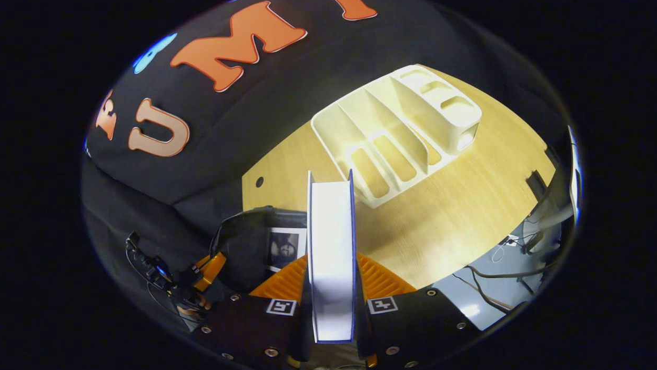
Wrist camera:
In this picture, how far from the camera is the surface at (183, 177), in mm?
I'd estimate 609 mm.
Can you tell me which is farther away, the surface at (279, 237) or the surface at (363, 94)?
the surface at (279, 237)
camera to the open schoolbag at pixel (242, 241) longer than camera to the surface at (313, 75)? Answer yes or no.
no
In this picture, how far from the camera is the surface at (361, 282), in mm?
92 mm, roughly.
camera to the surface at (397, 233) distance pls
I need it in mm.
That's 346 mm.
